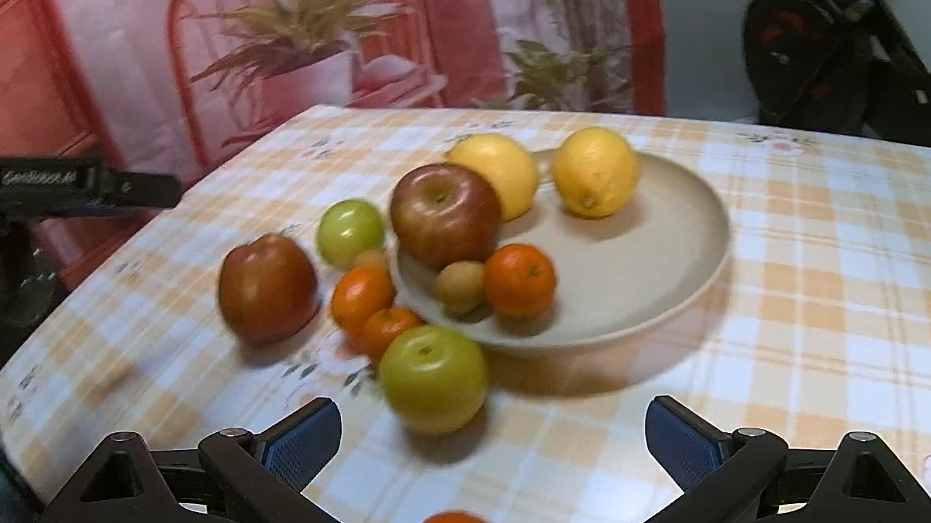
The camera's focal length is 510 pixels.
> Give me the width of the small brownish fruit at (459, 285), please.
approximately 26 millimeters
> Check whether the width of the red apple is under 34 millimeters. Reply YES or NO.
NO
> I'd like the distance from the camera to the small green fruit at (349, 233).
approximately 311 millimeters
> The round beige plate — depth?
approximately 290 millimeters
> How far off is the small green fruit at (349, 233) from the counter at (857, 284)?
approximately 308 millimeters
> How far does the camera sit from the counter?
approximately 235 millimeters
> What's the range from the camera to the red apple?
approximately 266 millimeters
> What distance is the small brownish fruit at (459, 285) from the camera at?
approximately 262 millimeters
